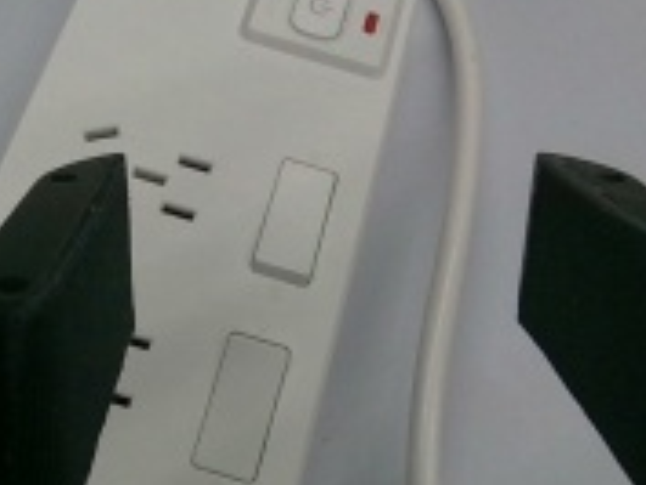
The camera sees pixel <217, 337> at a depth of 172 mm.
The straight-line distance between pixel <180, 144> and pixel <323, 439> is 78 mm.
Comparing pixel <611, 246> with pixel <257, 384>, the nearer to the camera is pixel <611, 246>.
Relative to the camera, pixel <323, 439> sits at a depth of 192 mm.
